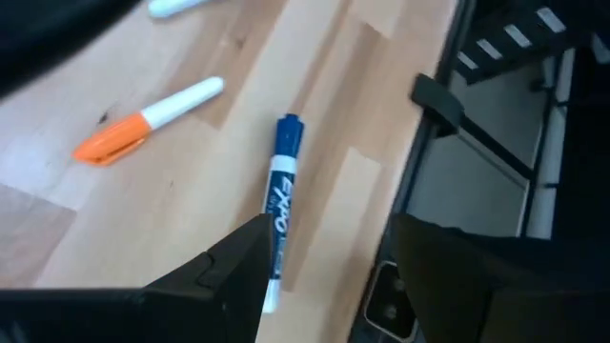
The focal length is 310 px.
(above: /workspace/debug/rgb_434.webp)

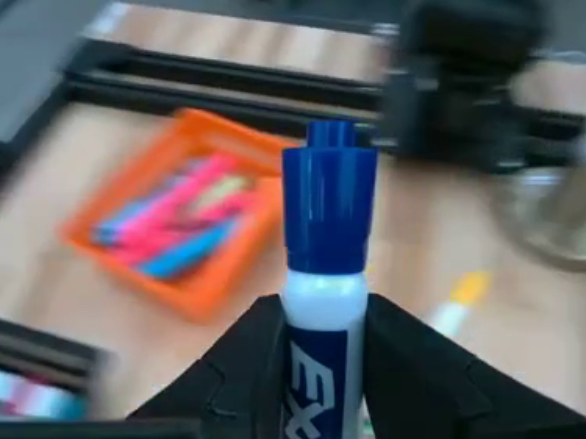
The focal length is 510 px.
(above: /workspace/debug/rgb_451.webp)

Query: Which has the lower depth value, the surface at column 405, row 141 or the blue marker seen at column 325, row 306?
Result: The blue marker seen at column 325, row 306.
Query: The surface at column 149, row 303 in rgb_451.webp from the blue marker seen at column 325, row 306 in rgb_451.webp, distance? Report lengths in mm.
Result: 291 mm.
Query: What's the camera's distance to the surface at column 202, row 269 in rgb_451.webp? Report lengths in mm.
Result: 365 mm.
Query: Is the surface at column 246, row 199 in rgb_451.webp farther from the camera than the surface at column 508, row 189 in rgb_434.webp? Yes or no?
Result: No.
